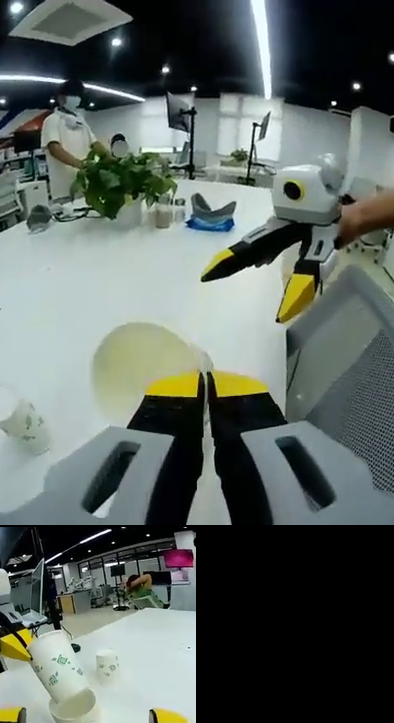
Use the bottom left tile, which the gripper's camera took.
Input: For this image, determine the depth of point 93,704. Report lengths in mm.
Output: Estimated at 193 millimetres.
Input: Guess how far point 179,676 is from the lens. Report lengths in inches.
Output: Its depth is about 14.4 inches.
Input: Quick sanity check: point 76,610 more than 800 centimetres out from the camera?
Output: nope
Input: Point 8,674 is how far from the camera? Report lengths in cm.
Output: About 50.2 centimetres from the camera.
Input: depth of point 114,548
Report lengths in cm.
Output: Around 537.1 centimetres.
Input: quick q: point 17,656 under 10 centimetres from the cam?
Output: nope
